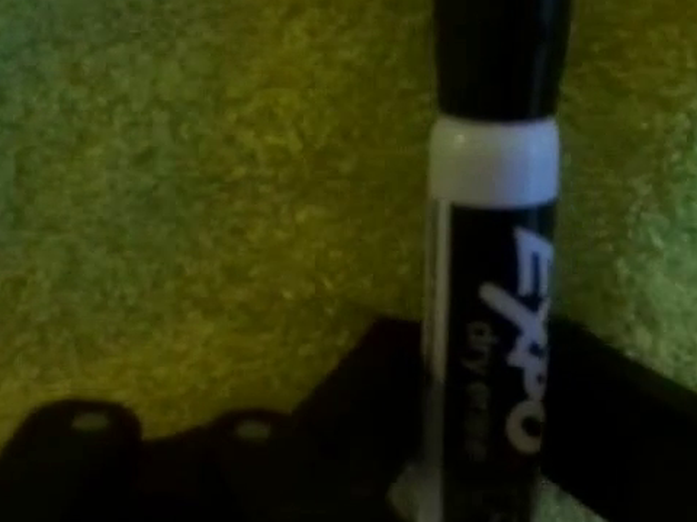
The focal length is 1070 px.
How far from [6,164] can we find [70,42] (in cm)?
2.1

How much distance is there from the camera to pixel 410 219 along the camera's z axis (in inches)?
6.25

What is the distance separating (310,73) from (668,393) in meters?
0.064

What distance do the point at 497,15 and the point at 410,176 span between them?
0.107 ft

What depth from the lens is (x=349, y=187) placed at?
0.156 meters

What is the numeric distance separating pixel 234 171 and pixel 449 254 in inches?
1.38

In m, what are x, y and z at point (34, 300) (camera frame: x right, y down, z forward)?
(-0.048, 0.006, 0.161)

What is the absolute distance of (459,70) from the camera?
134 mm

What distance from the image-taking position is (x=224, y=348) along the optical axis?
0.165 metres

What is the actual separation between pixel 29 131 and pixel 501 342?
0.073m

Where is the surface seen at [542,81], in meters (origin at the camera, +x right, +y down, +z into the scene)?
(0.024, -0.023, 0.135)

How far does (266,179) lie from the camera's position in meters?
0.155

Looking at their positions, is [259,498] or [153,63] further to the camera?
[153,63]

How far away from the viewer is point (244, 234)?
0.519 feet

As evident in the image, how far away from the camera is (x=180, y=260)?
0.159 metres

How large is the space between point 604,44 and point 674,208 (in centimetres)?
2.7

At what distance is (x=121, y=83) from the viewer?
0.490 ft

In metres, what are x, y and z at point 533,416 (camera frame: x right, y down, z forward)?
(0.025, 0.021, 0.148)

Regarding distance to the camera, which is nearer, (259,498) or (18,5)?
(259,498)

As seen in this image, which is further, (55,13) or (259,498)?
(55,13)

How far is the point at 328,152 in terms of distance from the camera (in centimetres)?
15.4
